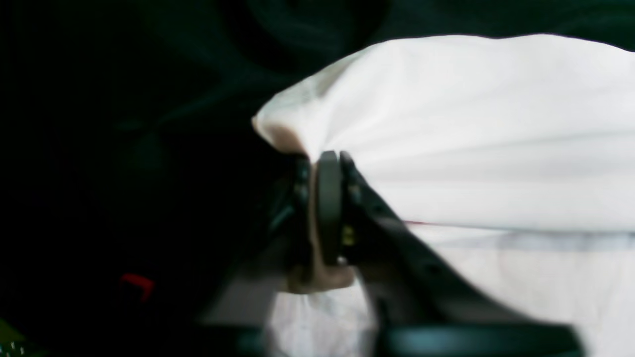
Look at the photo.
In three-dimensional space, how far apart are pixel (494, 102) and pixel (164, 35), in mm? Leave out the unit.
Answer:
241
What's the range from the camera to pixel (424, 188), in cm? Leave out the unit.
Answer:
16.2
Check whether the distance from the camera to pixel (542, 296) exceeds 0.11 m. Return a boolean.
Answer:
True
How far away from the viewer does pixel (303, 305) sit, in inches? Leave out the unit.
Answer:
7.7
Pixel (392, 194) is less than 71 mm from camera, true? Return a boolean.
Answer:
False
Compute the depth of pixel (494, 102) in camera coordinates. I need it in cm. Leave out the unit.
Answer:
16.3
